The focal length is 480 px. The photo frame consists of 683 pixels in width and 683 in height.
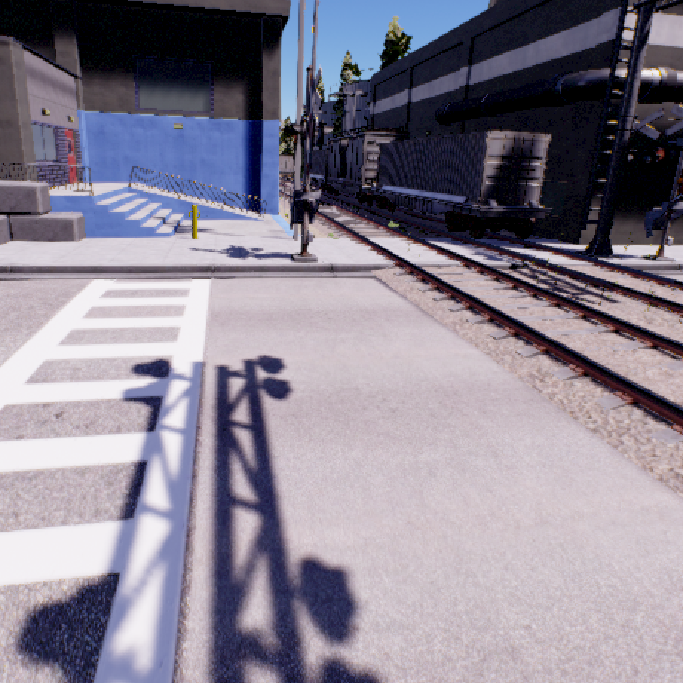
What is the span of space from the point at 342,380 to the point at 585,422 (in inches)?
123

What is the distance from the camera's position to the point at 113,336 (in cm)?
804

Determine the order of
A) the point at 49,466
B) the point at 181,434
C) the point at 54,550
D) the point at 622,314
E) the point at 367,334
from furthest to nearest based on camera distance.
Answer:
the point at 622,314 → the point at 367,334 → the point at 181,434 → the point at 49,466 → the point at 54,550

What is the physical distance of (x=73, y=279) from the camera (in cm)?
1138

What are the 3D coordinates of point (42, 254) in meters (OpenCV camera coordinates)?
(-8.46, -2.47, 12.72)

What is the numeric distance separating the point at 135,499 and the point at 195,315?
5432 mm

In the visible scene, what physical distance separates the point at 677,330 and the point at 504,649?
8.97 m

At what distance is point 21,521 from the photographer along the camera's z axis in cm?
403

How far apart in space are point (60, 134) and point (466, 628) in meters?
23.8

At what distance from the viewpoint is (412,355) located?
8.04m

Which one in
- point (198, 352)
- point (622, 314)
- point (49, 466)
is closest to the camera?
point (49, 466)

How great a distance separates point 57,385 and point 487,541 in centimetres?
555

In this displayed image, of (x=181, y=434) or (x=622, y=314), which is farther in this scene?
(x=622, y=314)

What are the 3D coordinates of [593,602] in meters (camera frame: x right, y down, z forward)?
(1.81, 1.87, 3.80)

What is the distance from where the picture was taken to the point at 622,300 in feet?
38.2

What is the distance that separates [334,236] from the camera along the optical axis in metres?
19.2

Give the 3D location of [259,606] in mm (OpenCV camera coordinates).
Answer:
(-593, 1834, 3510)

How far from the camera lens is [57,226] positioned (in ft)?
47.8

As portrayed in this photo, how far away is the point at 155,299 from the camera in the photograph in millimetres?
10226

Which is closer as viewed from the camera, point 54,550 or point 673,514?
point 54,550

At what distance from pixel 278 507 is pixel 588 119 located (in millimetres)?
19785

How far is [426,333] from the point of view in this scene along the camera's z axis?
9.13 metres

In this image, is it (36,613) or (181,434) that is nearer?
(36,613)
